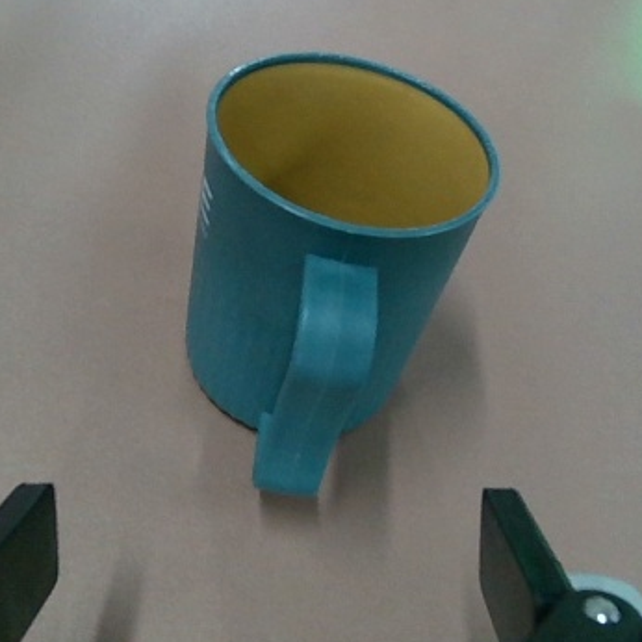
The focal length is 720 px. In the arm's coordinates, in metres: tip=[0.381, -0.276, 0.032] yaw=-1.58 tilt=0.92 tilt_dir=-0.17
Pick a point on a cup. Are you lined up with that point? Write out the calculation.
Cup: at (331, 269)
Where the gripper would land if lowered vertically: (249, 570)
Error right in the image ≈ 0.007 m
Error up in the image ≈ 0.038 m
Image right, in the arm's axes = (cos(yaw), sin(yaw)) = (cos(-1.58), sin(-1.58)) = (-0.009, -1.000)
Image up, in the arm's axes = (-sin(yaw), cos(yaw)) = (1.000, -0.009)
Move = error right × image right + error up × image up = 0.007 × (-0.009, -1.000) + 0.038 × (1.000, -0.009) = (0.038, -0.007) m
New position = tip + move = (0.381, -0.276) + (0.038, -0.007) = (0.419, -0.283) m
Distance to move = √(0.038² + (-0.007)²) = 0.039 m
Lined up (within 0.02 m)? 0.039 ≥ 0.02, so no
